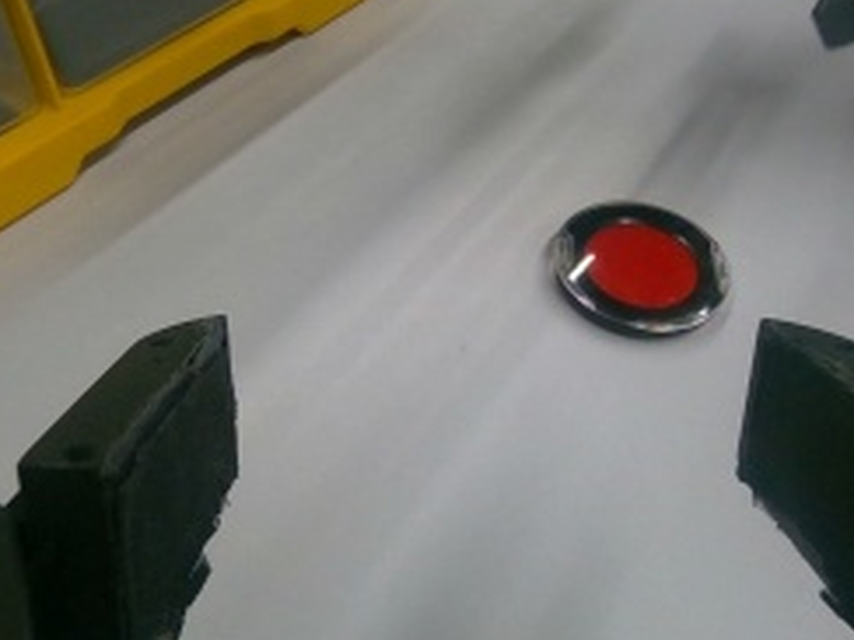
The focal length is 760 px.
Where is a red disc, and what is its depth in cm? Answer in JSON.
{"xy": [642, 267], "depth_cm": 27.2}
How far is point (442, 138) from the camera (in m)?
0.327
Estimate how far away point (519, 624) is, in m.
0.198
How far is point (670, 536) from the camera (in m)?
0.216
